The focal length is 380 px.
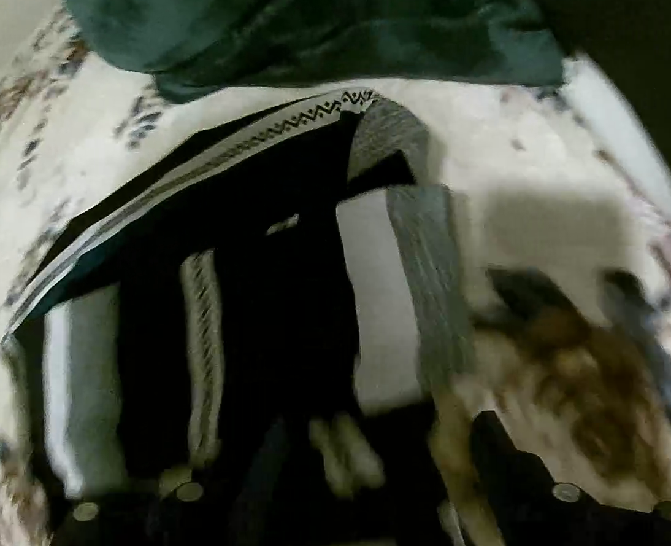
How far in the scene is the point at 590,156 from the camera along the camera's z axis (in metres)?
0.202

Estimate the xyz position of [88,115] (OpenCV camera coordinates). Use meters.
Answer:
(-0.316, -0.209, 0.375)

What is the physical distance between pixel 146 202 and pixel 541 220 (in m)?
0.285

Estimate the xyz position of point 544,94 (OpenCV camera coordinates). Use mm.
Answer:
(146, -134, 222)

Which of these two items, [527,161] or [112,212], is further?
[112,212]

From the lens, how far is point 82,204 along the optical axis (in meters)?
0.317

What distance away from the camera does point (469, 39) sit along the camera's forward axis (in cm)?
22.8

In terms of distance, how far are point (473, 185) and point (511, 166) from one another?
30mm

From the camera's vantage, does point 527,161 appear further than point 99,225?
No

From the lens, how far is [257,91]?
28.5 cm

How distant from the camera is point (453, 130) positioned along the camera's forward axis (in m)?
0.228

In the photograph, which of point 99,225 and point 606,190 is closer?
point 606,190

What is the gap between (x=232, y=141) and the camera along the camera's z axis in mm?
265

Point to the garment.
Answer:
(270, 296)

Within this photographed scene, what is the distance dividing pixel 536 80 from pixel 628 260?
142mm

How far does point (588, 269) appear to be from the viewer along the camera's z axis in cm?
18.2

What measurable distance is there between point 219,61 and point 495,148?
246mm

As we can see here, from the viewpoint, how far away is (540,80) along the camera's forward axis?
219 millimetres
